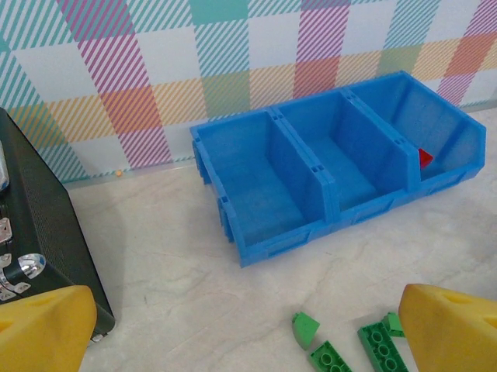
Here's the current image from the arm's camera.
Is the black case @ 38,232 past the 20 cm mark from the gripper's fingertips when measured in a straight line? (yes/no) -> Yes.
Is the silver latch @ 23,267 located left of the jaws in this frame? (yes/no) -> Yes.
